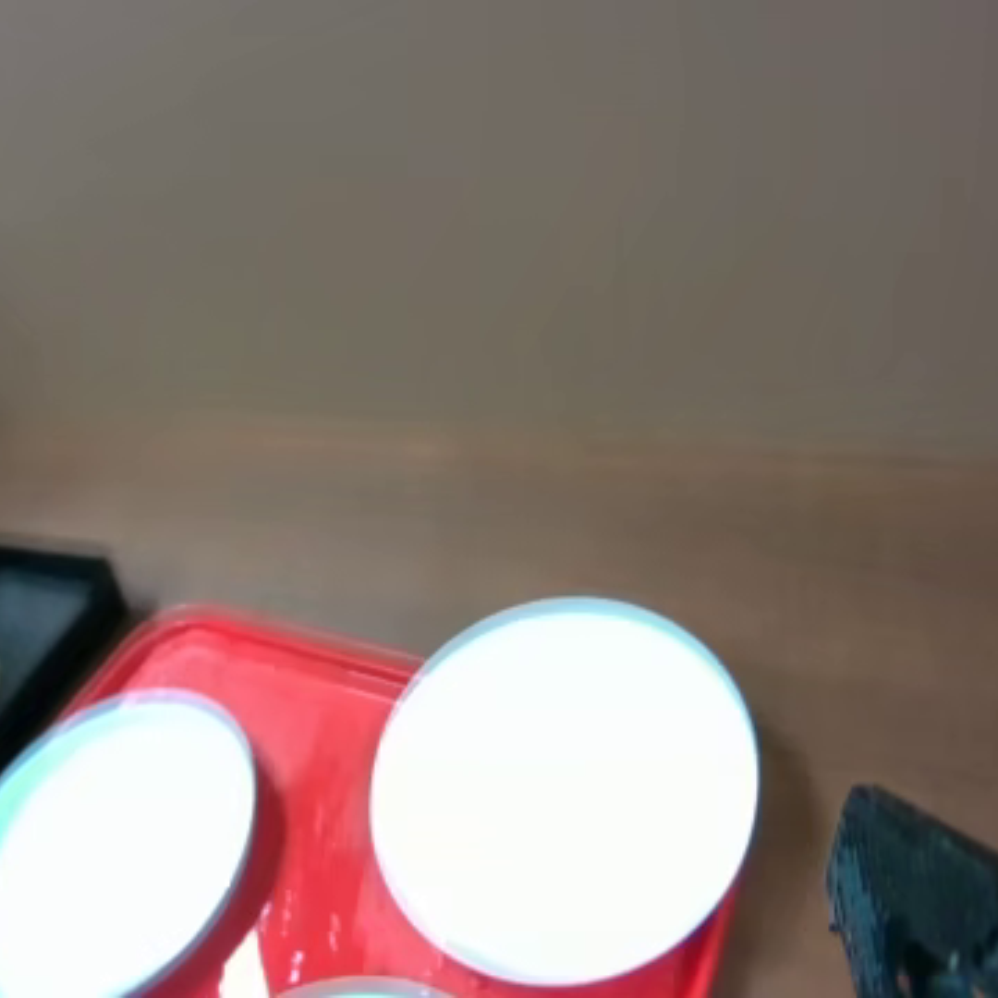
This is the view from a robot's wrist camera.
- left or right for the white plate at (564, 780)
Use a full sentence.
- Compared with the jaws, the white plate at (564, 780) is off to the right.
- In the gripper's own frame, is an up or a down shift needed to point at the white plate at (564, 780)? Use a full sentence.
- To aim directly at the white plate at (564, 780), the end effector must shift, in its own frame, down.
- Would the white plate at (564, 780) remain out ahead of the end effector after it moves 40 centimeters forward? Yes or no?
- no
